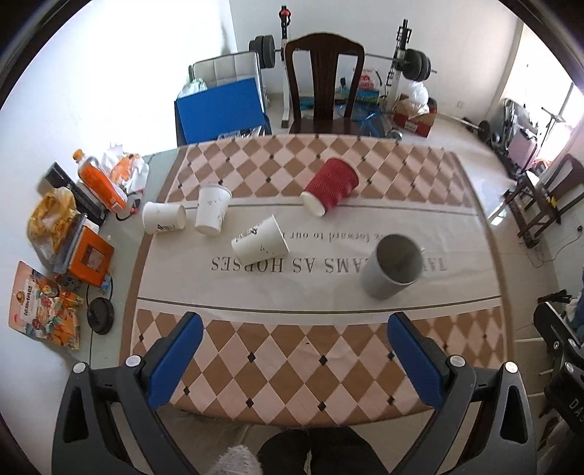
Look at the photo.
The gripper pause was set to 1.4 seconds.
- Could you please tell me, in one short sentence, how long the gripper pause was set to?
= The gripper pause was set to 1.4 seconds.
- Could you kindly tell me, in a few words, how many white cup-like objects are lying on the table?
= Three white ones
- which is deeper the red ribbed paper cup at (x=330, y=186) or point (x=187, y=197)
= point (x=187, y=197)
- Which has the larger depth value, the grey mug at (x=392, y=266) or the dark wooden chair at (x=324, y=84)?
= dark wooden chair
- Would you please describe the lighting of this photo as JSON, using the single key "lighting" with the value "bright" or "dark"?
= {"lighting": "bright"}
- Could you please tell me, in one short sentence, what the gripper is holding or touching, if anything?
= The gripper is not holding or touching anything.
